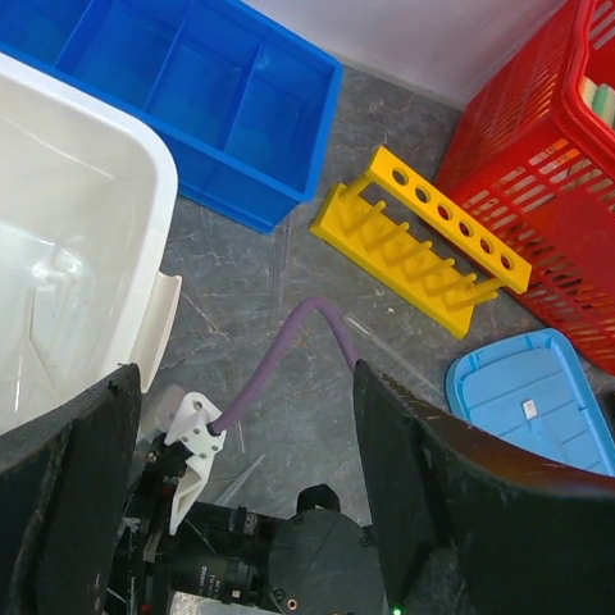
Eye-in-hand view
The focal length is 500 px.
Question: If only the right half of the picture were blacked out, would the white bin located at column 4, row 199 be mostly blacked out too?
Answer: No.

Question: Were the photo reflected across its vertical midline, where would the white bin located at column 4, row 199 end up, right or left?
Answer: Right.

